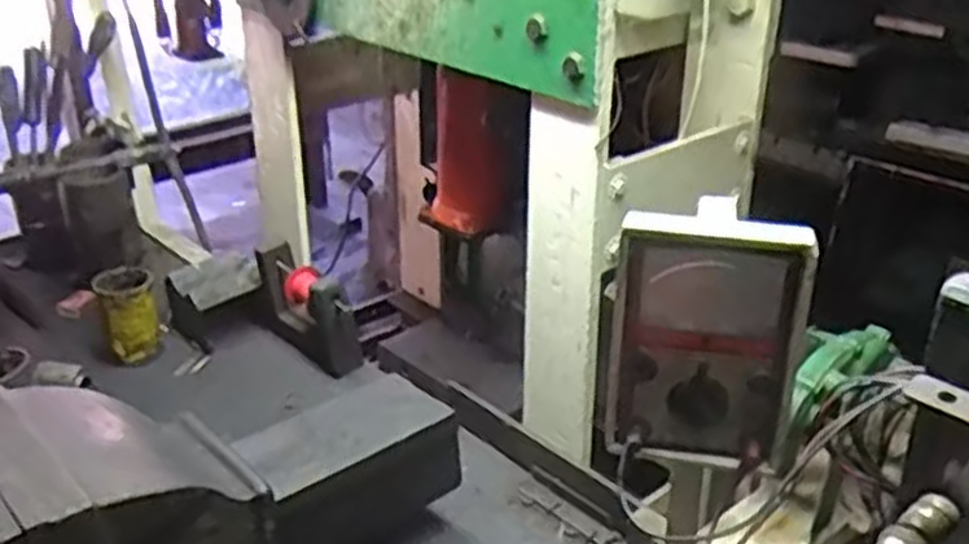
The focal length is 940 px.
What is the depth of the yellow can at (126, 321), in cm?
128.4
